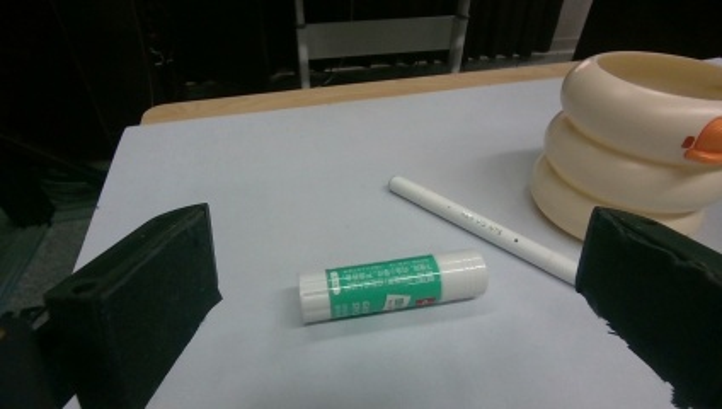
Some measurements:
what length is the green glue stick at [392, 283]
Use centimetres.
Answer:
9.7
How far into the scene is the green glue stick at [392, 283], counting from the camera (centimetres)?
Answer:
18.4
Any idea how wide the green glue stick at [392, 283] is (centimetres)?
Answer:
2.7
I need the actual distance from the cream ringed cup at [636, 138] to the white stick at [477, 227], not the on-screen one. Use centimetres.
Answer:
9.6
